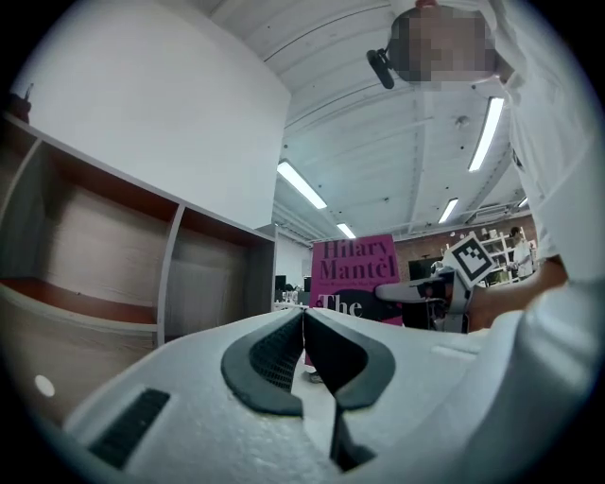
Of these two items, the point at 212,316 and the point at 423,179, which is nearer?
the point at 212,316

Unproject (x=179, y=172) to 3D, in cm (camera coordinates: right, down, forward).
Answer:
(-34.1, -18.5, 30.2)

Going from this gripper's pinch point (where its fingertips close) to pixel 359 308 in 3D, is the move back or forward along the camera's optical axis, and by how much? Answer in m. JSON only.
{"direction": "forward", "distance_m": 0.095}

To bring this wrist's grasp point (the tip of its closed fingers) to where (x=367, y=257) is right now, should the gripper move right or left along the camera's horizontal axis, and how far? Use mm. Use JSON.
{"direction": "right", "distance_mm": 106}

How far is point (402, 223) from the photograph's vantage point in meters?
3.836

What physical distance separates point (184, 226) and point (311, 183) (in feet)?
8.049

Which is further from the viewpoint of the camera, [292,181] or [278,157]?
[292,181]

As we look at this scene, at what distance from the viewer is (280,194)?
2782mm

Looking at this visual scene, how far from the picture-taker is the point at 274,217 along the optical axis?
12.586ft

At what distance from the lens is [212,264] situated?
360mm

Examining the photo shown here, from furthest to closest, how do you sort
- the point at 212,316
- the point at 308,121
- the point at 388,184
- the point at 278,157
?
the point at 388,184, the point at 308,121, the point at 278,157, the point at 212,316

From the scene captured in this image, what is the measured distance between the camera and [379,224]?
157.47 inches

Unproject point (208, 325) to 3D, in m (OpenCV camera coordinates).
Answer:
(-0.254, 0.235, 0.311)

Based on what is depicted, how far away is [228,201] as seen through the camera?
0.437m

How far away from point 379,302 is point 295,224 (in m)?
3.908

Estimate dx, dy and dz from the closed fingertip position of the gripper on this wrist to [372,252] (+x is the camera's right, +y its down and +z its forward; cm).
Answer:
(11.7, -2.9, 12.8)

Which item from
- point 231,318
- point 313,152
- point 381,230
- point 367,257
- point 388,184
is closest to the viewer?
point 367,257

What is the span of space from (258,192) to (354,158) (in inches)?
76.61

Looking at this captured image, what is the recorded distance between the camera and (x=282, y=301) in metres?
2.869

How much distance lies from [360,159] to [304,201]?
146.4 cm

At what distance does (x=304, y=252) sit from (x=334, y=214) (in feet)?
8.152

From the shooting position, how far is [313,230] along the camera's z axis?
4.331m

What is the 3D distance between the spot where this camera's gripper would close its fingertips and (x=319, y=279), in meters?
0.142

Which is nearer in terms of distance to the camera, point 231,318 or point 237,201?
point 231,318

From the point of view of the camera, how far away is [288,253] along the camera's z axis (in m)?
4.890

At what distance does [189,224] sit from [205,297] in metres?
0.195

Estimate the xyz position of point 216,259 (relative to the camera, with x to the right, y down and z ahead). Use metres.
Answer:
(-0.245, 0.059, 0.374)
